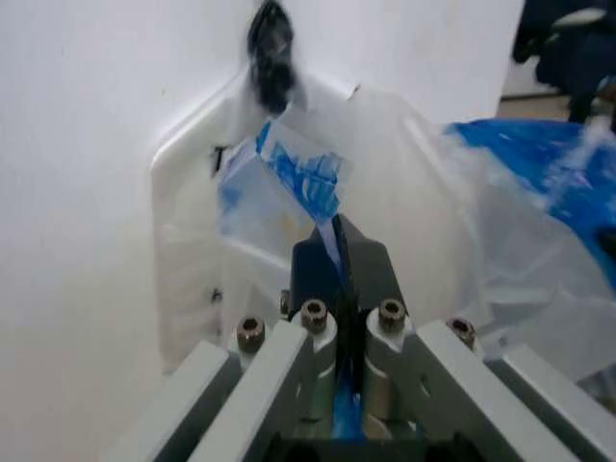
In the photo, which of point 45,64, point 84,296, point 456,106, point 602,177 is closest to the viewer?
point 602,177

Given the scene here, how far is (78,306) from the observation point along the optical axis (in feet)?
1.247

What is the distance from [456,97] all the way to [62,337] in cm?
67.3

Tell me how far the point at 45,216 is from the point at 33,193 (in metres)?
0.021

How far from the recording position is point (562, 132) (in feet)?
0.609

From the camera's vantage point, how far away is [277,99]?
0.392m

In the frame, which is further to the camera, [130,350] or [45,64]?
[130,350]

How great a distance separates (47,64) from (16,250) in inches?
6.06

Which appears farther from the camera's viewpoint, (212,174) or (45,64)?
(212,174)

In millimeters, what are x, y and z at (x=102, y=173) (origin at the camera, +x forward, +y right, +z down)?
(346, -229, -49)

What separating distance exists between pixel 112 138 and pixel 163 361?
253 mm

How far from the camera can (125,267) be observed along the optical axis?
391mm

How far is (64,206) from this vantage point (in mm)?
340

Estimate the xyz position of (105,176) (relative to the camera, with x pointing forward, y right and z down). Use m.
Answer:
(0.348, -0.227, -0.047)

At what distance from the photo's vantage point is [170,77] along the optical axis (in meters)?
0.347

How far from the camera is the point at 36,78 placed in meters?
0.295

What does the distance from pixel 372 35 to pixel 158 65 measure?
0.952ft

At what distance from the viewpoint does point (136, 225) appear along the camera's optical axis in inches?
14.96

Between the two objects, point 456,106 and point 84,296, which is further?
point 456,106

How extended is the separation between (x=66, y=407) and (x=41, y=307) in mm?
125

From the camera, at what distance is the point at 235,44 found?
366mm

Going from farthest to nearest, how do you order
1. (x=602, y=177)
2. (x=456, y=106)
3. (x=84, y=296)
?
(x=456, y=106) > (x=84, y=296) > (x=602, y=177)

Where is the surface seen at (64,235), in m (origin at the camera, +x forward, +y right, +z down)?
(0.348, -0.274, 0.002)
